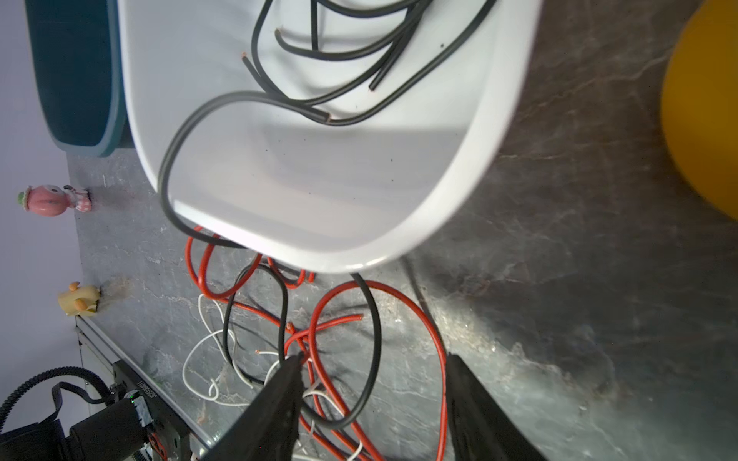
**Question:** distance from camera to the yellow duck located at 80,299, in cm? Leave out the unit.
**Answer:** 38

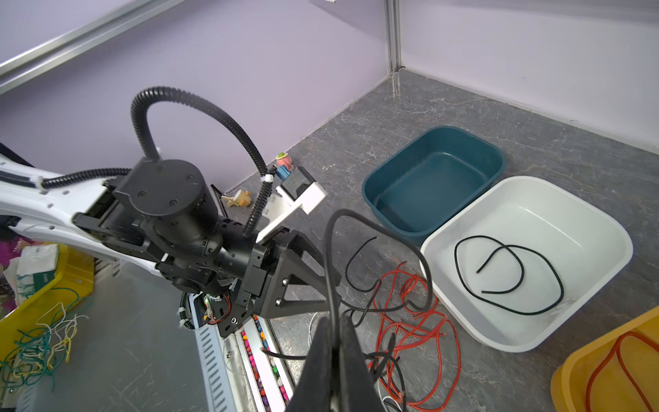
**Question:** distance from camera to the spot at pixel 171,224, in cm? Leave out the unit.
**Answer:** 20

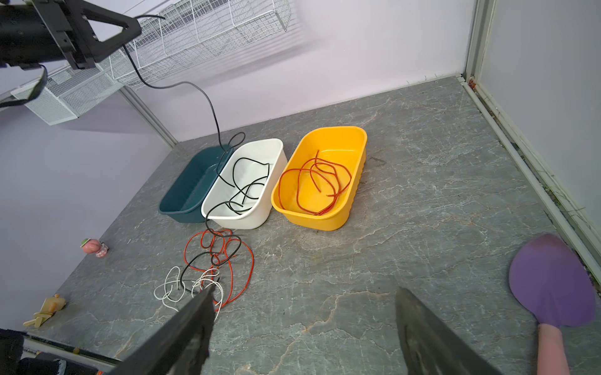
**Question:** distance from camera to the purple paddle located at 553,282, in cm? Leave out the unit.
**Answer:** 25

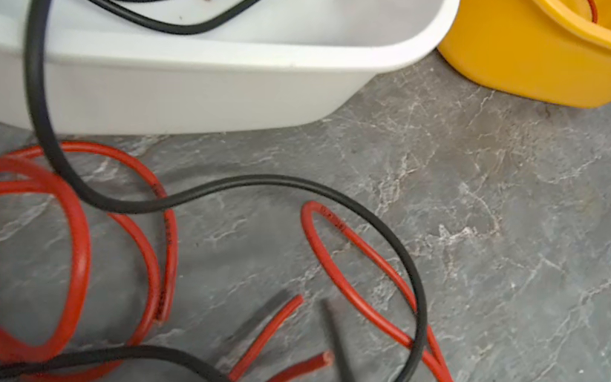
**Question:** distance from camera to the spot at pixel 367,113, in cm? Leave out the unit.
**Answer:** 21

